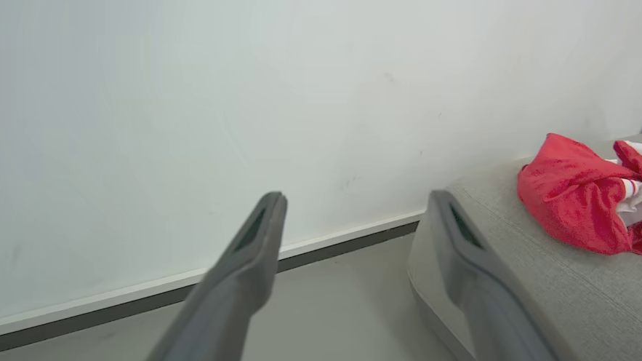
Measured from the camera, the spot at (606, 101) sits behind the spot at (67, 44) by 67.8 centimetres.
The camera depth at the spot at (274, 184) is 69.3 centimetres.
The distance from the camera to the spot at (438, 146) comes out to 85.3 centimetres.
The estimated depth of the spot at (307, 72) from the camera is 60.5 centimetres.
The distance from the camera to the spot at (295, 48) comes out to 57.5 centimetres.
